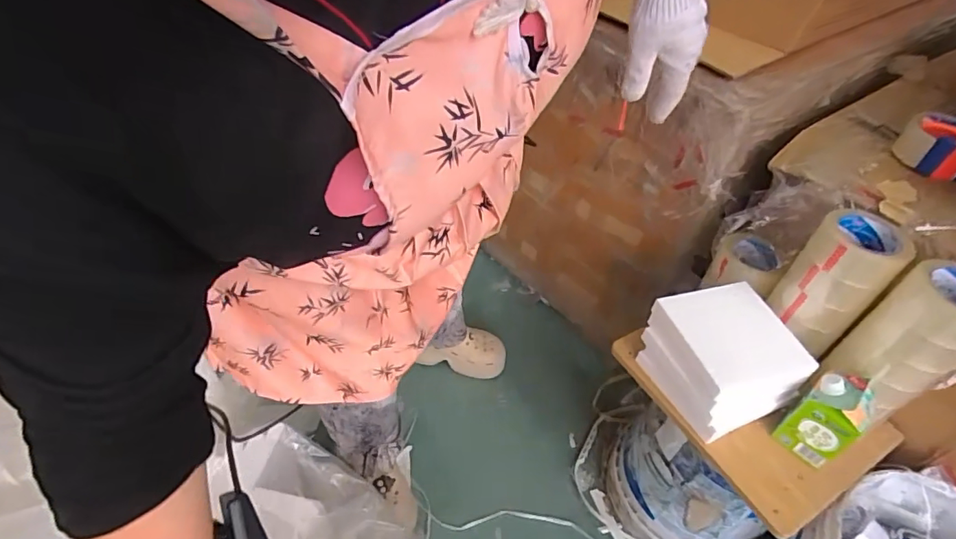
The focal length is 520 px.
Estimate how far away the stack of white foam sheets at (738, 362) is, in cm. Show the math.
Edges: (666, 296), (768, 414)
Actual size ≈ 23.6 cm
Size in the image = √((768 − 666)² + (414 − 296)²) = 156 px
Distance = focal length × actual size ÷ size in the image = 520 × 23.6 ÷ 156 = 78.7 cm
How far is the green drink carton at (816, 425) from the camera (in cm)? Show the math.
Edges: (865, 378), (796, 455)
Actual size ≈ 14.5 cm
Size in the image = √((865 − 796)² + (455 − 378)²) = 103 px
Distance = focal length × actual size ÷ size in the image = 520 × 14.5 ÷ 103 = 73.2 cm
